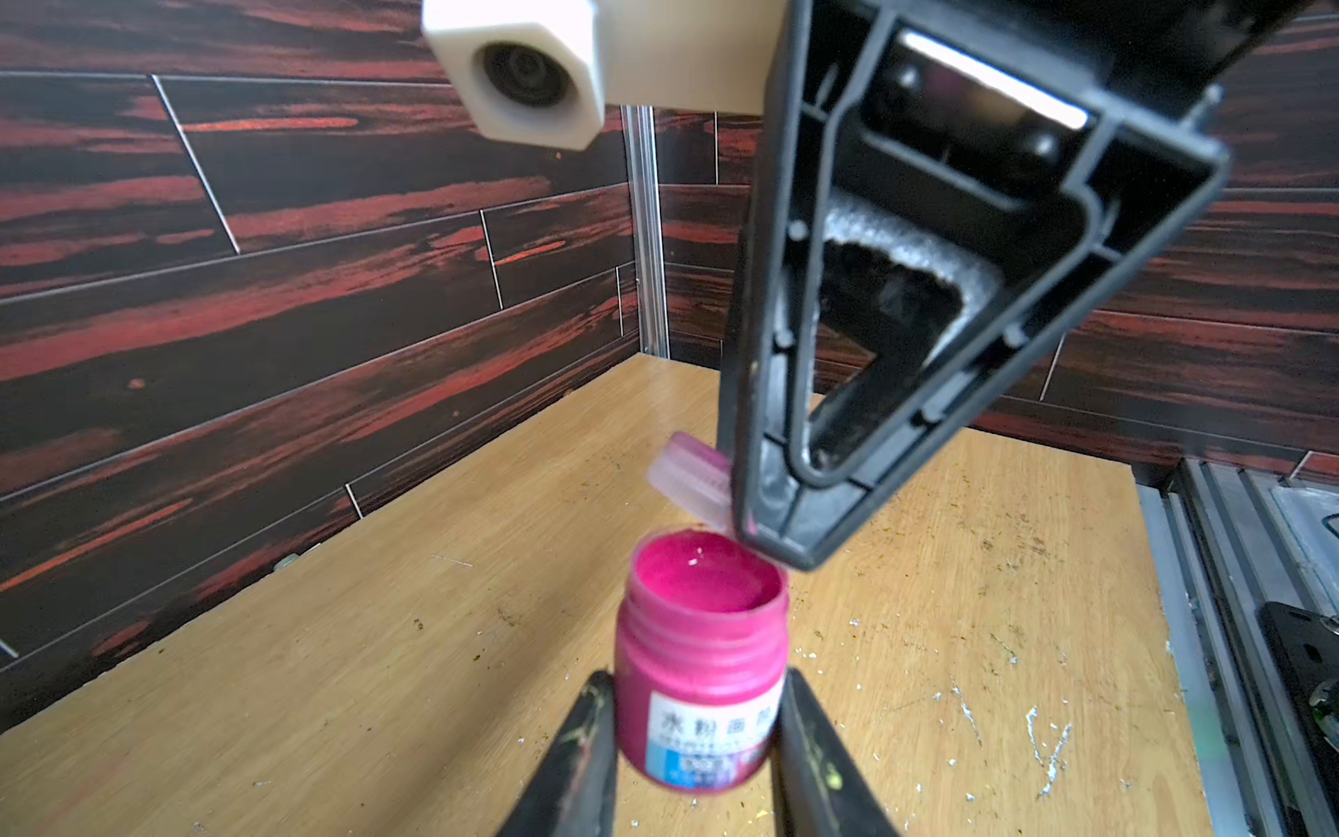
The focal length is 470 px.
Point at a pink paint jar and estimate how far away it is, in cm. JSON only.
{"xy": [699, 640], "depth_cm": 7.1}
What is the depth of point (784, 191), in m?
0.071
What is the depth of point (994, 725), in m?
0.305
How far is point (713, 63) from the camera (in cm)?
10.2
